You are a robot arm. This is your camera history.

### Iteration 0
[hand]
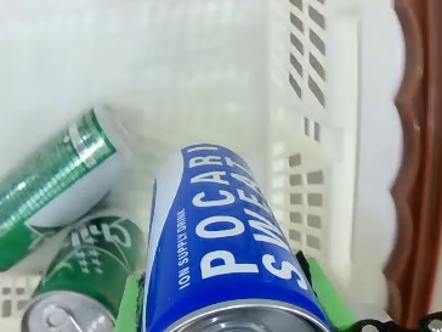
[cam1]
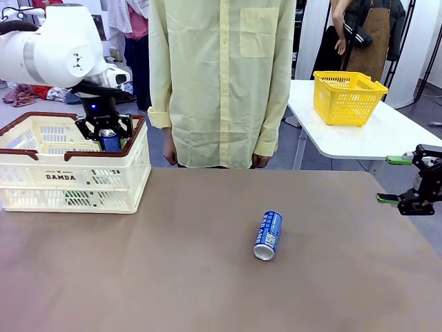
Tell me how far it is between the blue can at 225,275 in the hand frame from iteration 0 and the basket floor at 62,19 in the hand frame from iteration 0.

Approx. 24.7 cm


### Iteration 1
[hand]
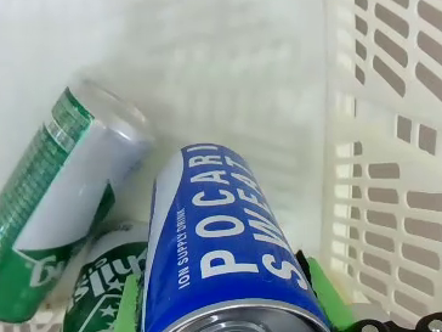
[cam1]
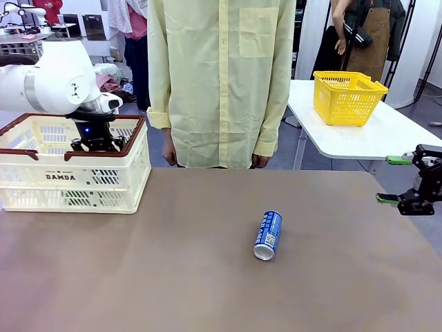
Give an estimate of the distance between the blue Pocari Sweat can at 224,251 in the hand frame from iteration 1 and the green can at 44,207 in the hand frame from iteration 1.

Approx. 11.4 cm

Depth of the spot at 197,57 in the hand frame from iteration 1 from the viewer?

Approx. 23.2 cm

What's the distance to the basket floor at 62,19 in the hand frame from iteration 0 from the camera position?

Approx. 28.4 cm

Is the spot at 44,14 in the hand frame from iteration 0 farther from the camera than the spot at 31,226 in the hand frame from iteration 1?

Yes

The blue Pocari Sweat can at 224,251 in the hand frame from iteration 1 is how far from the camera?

Approx. 11.9 cm

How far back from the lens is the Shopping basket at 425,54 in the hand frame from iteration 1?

Approx. 14.7 cm

